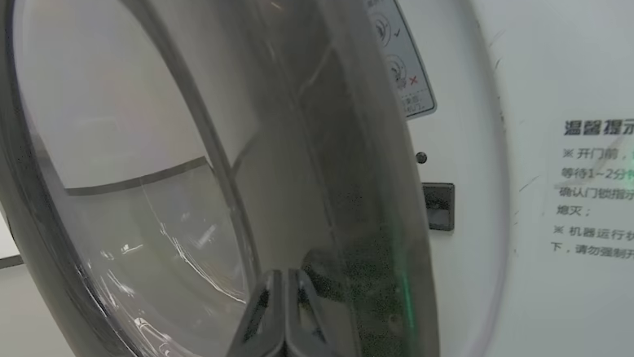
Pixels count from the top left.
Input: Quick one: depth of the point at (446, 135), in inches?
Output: Approx. 6.5 in.
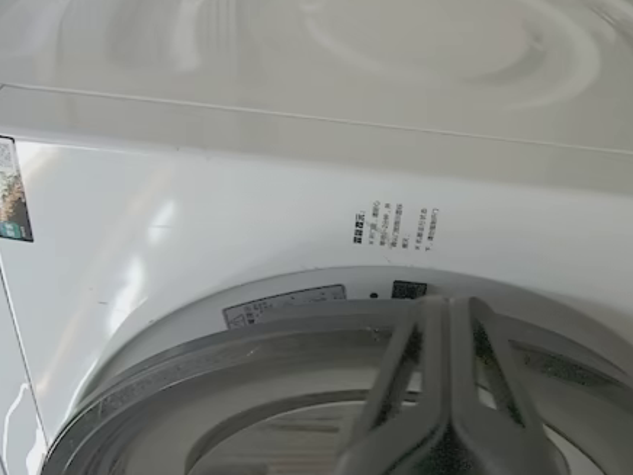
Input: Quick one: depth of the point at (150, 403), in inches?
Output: Approx. 17.7 in.
